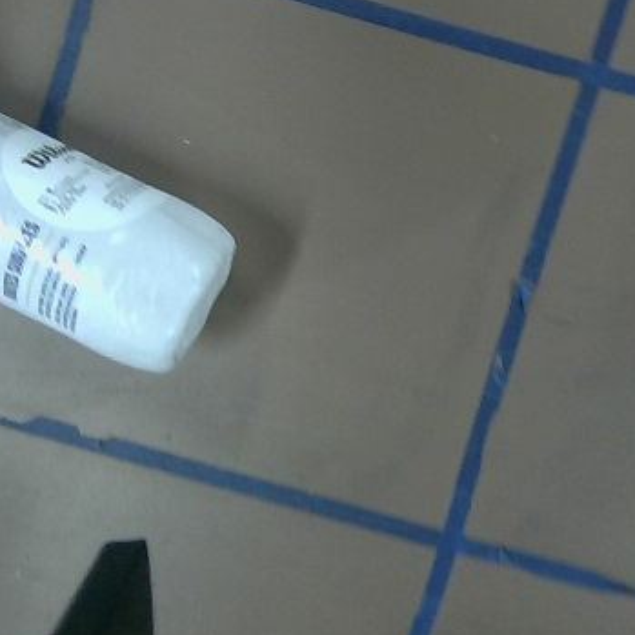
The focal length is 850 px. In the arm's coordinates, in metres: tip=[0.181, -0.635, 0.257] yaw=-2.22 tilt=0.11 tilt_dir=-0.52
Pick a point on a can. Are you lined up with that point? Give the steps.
Can: at (99, 255)
Spot straight below the gripper: (373, 369)
Offset right in the picture: about -0.110 m
Offset up in the picture: about 0.059 m
Picture right, in the arm's axes = (cos(yaw), sin(yaw)) = (cos(-2.22), sin(-2.22)) = (-0.605, -0.797)
Picture up, in the arm's axes = (-sin(yaw), cos(yaw)) = (0.797, -0.605)
Move = offset right * picture right + offset up * picture up = -0.110 * (-0.605, -0.797) + 0.059 * (0.797, -0.605) = (0.114, 0.052) m
New position = tip + move = (0.181, -0.635) + (0.114, 0.052) = (0.295, -0.583) m
Distance to move = sqrt(0.114^2 + 0.052^2) = 0.125 m
Lined up (within 0.02 m)? 0.125 >= 0.02, so no
